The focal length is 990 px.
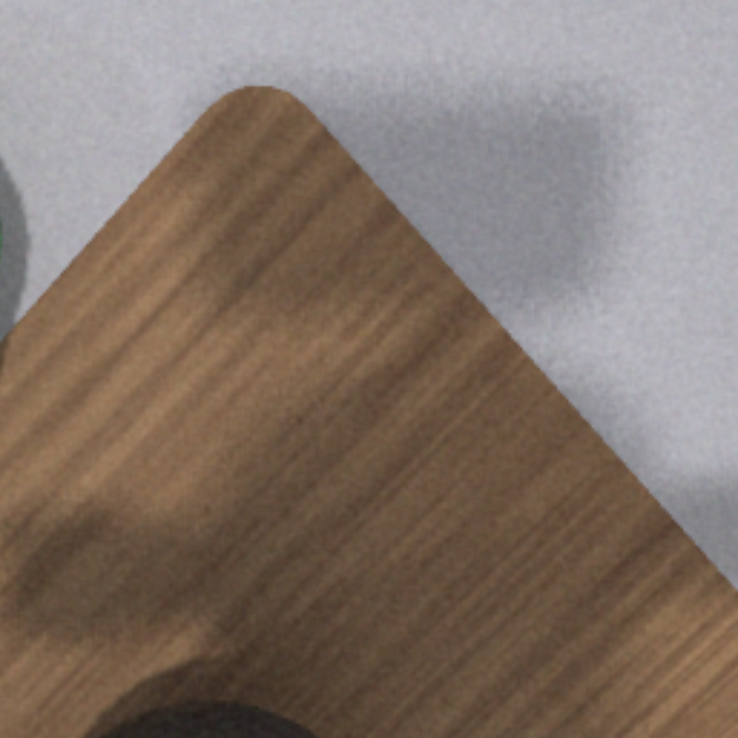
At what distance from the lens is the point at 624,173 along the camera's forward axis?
189mm

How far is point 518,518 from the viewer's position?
0.201 metres

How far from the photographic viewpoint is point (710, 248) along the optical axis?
7.82 inches

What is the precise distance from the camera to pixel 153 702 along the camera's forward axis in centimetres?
18.5

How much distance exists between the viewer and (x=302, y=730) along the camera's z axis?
0.168 meters

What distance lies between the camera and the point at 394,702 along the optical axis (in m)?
0.204

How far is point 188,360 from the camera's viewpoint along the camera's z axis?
17.0cm

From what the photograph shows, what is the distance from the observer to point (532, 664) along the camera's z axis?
21.2 centimetres

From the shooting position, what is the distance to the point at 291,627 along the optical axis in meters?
0.191
